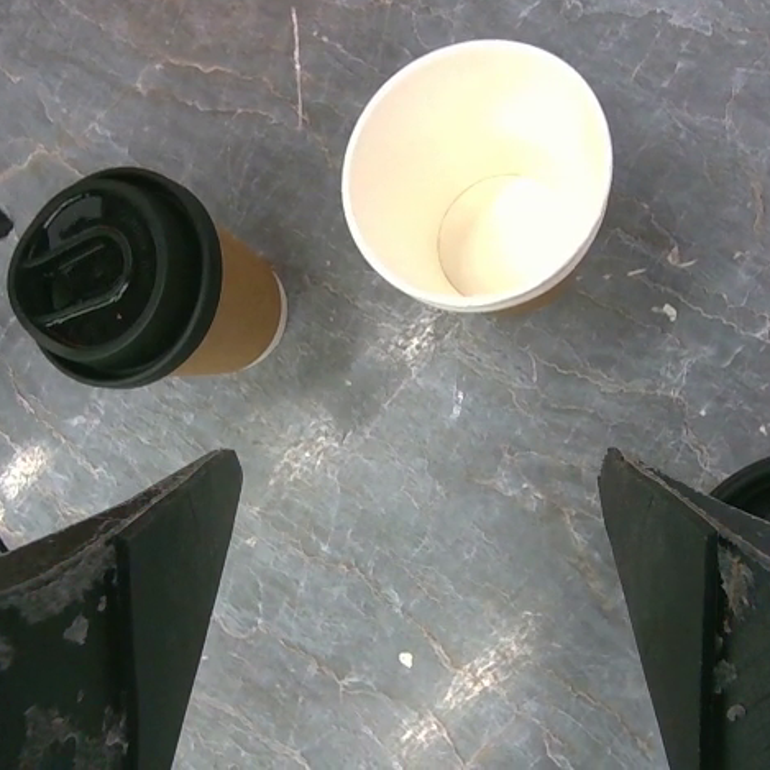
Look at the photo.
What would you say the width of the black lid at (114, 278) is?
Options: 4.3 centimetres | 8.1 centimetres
8.1 centimetres
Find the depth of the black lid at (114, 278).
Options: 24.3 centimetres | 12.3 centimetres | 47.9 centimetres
24.3 centimetres
